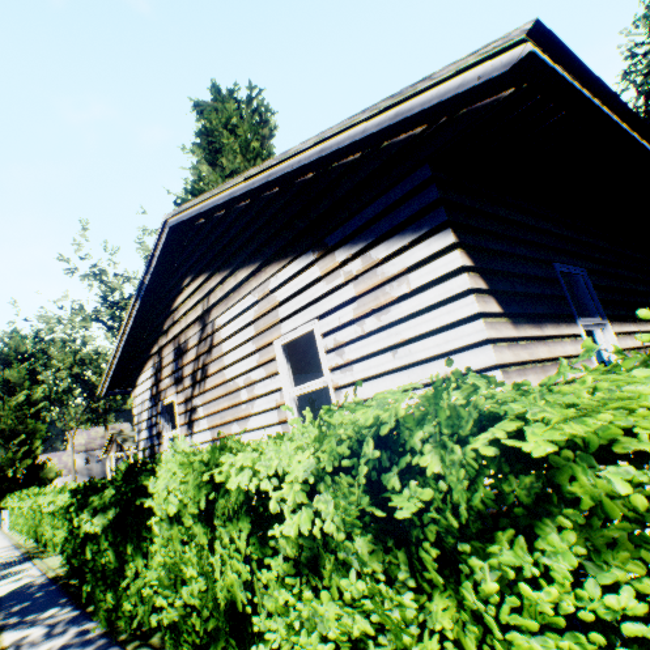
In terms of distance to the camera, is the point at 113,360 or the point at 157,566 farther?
the point at 113,360

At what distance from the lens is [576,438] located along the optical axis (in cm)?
174

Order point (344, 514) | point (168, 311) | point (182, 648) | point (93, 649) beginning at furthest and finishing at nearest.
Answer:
point (168, 311), point (93, 649), point (182, 648), point (344, 514)

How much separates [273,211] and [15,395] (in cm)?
3914

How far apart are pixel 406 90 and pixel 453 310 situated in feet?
6.51

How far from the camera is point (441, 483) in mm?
2089

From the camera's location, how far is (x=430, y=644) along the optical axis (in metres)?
2.17

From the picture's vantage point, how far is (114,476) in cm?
607

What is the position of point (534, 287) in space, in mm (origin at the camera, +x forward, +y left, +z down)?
(4765, -2253, -429)

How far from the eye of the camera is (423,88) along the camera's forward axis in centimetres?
348

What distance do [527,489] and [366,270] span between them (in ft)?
10.6

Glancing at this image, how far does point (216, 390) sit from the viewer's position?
755 cm

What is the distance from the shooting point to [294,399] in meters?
6.06

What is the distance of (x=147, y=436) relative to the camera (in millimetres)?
10380

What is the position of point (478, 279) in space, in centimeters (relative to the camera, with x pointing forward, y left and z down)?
(401, -140, -44)

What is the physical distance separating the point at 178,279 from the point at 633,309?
8.21m

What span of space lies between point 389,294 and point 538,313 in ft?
5.08

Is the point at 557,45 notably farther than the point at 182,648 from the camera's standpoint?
No

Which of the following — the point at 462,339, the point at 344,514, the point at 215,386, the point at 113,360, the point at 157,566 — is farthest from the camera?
the point at 113,360

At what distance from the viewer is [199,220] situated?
26.2 ft

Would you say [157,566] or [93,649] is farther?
[93,649]

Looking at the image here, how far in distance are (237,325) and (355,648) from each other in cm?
498

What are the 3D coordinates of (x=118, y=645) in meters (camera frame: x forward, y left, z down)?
(5.45, 2.73, 4.19)
